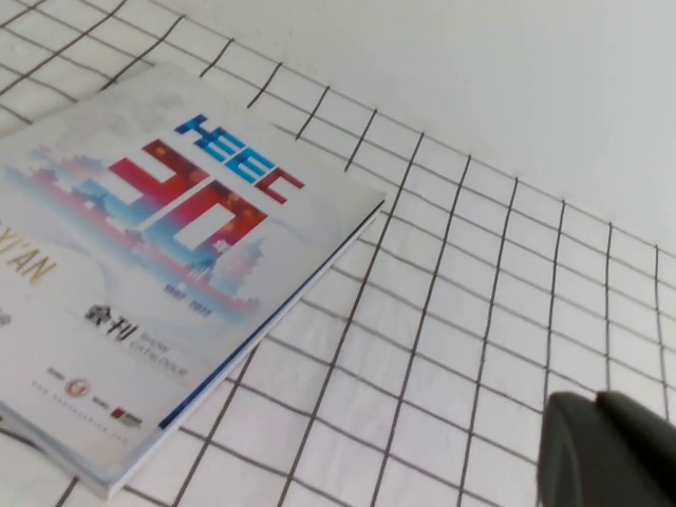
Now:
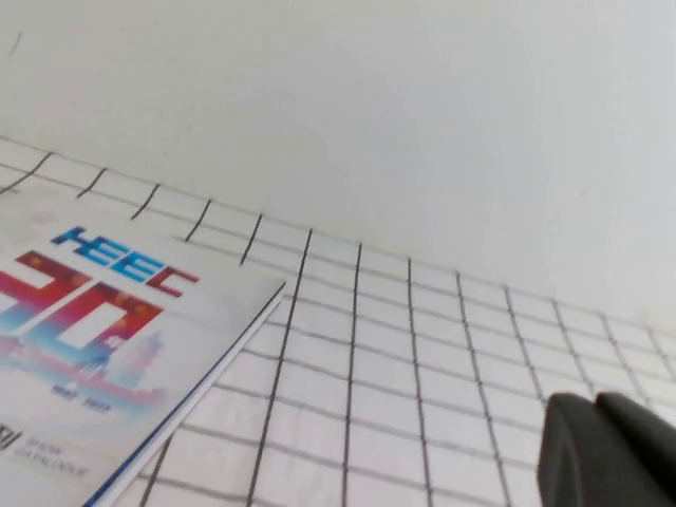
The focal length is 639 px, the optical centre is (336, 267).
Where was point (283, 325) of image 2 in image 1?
[374, 245]
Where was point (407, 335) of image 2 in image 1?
[491, 270]
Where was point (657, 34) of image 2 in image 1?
out of view
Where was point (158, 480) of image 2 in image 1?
[242, 385]
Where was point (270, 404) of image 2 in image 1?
[347, 326]
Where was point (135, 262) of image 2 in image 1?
[248, 160]
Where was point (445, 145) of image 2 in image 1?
[583, 74]
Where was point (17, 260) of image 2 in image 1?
[144, 149]
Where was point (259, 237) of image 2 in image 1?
[368, 137]
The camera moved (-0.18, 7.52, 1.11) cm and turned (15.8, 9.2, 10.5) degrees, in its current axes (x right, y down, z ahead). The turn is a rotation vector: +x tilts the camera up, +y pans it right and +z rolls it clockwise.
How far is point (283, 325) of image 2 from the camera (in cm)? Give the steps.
In image 1: (374, 245)
Lens distortion: small
With the camera's turn undone = (374, 245) rotated by (-15.8, -9.2, -10.5) degrees = (282, 427)
Shift in y = 427 − 325 = 102 px
Pixels from centre = 427 − 267 = 160 px
Depth = (focal length × move down − pixels from centre × move ahead) / shift = (639 × 7.52 − 160 × 1.11) / 102 = (4805.28 − 177.6) / 102 = 4627.68 / 102 = 45.4 cm
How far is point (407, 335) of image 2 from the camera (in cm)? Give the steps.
In image 1: (491, 270)
Lens distortion: small
With the camera's turn undone = (491, 270) rotated by (-15.8, -9.2, -10.5) degrees = (403, 428)
Shift in y = 428 − 335 = 93 px
Pixels from centre = 428 − 267 = 161 px
Depth = (focal length × move down − pixels from centre × move ahead) / shift = (639 × 7.52 − 161 × 1.11) / 93 = (4805.28 − 178.71) / 93 = 4626.57 / 93 = 49.7 cm
